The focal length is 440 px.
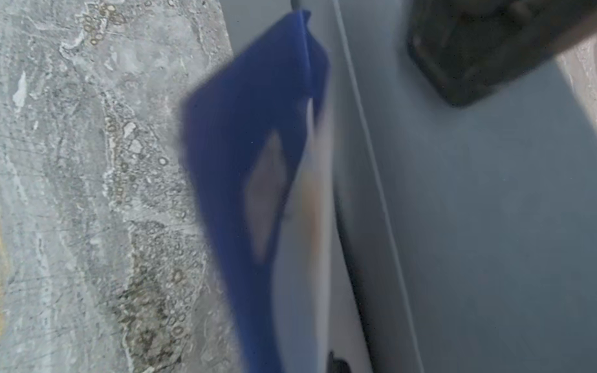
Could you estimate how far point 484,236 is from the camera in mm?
72

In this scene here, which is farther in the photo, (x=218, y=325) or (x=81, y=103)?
(x=218, y=325)

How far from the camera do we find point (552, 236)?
0.06 metres

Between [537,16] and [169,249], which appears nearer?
[537,16]

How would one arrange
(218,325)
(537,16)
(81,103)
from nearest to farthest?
1. (537,16)
2. (81,103)
3. (218,325)

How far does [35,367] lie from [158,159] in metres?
0.08

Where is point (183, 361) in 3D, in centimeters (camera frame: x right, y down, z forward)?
(-4.8, 6.8, 19.5)

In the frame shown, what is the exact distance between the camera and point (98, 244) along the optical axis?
178 mm

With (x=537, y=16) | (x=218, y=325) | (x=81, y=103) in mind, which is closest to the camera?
(x=537, y=16)

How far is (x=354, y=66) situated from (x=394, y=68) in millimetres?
11

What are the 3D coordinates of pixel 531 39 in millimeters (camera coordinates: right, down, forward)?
(34, -20, 58)

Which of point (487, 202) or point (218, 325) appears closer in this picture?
point (487, 202)

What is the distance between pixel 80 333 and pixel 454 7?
0.17 m

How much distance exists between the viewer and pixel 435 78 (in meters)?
0.07

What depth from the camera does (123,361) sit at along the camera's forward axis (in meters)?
0.18

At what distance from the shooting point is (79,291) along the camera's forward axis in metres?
0.17

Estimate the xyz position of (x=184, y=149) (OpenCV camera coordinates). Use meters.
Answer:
(-0.049, -0.016, 0.192)

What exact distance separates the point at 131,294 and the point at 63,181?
0.161 feet

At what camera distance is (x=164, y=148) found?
18.9cm

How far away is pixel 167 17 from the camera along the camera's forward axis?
0.19 metres

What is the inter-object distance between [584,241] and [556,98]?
0.02 metres

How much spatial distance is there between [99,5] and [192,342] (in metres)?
0.14

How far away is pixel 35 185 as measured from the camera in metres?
0.17
